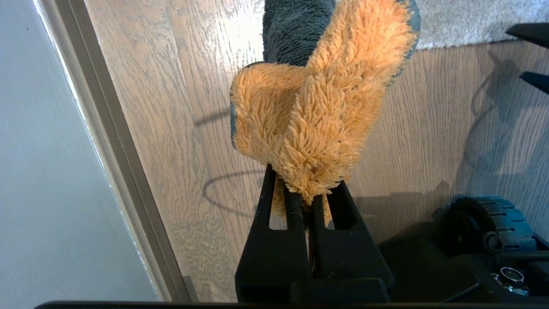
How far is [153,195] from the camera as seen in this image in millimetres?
528

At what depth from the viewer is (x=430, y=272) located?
1.304 ft

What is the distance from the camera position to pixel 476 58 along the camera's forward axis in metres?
0.425

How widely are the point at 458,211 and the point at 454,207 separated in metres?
0.025

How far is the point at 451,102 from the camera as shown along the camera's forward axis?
0.455 meters

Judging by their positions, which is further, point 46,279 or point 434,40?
point 434,40

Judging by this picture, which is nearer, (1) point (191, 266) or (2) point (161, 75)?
(2) point (161, 75)

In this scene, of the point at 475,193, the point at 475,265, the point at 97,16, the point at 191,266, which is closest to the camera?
the point at 475,265

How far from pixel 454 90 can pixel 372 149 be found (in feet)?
0.513

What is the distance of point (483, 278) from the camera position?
0.331m

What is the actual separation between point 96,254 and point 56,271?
0.212 feet

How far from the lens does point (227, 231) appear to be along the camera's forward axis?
56.6cm

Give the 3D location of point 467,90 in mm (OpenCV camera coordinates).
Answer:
(309, -112, 446)

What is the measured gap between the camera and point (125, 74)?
1.433ft

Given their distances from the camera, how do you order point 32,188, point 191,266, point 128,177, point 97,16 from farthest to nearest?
1. point 191,266
2. point 128,177
3. point 97,16
4. point 32,188

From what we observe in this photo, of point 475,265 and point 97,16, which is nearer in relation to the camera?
point 475,265

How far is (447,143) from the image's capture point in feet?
1.592

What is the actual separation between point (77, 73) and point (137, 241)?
0.282m

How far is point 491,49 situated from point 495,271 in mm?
318

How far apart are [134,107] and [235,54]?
0.189 m

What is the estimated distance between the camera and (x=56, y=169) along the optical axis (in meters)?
0.344

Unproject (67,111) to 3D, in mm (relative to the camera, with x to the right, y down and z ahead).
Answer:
(-273, -65, 367)

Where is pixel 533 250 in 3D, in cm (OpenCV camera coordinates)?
(37.3, 12.9, 40.2)
